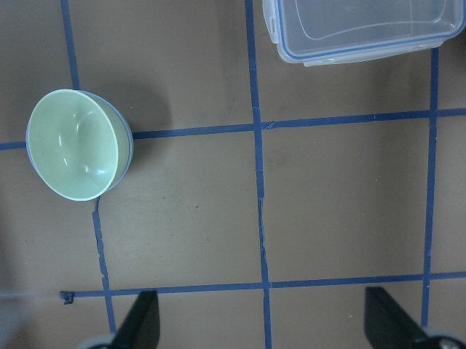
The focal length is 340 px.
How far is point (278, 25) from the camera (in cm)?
37.6
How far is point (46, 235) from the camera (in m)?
0.512
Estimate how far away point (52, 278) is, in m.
0.524
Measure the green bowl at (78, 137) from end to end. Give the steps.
Physical span ≈ 13.5 cm
Edge pixels: (37, 103), (117, 182)
Span in the image = √((117 − 37)² + (182 − 103)²) = 112 px
